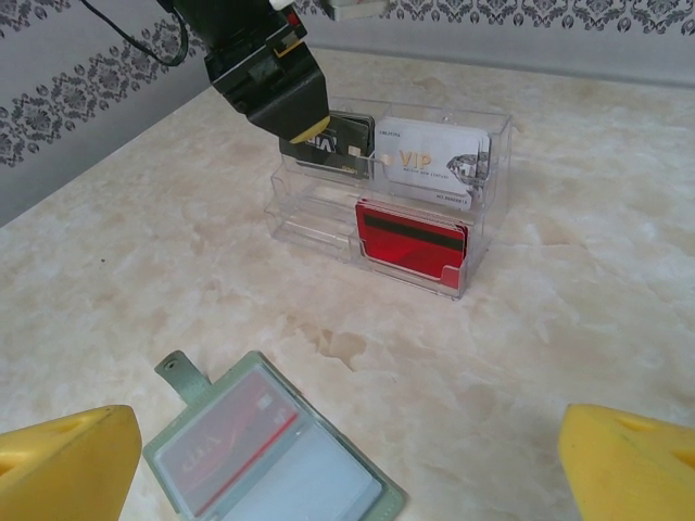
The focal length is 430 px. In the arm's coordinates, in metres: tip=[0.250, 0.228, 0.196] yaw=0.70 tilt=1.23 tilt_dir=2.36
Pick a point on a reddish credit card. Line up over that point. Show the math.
Reddish credit card: at (396, 239)
Where the gripper would land: below the picture
Offset right in the picture ~ 0.007 m
Offset up in the picture ~ 0.207 m
Picture right, in the arm's axes = (cos(yaw), sin(yaw)) = (cos(0.70), sin(0.70)) = (0.765, 0.644)
Picture up, in the arm's axes = (-sin(yaw), cos(yaw)) = (-0.644, 0.765)
Move = offset right * picture right + offset up * picture up = 0.007 * (0.765, 0.644) + 0.207 * (-0.644, 0.765) = (-0.128, 0.163) m
Goal = tip + move = (0.250, 0.228) + (-0.128, 0.163) = (0.122, 0.391) m
Distance to move = sqrt((-0.128)**2 + 0.163**2) = 0.207 m
Lined up before moving (within 0.02 m)? 0.207 >= 0.02, so no
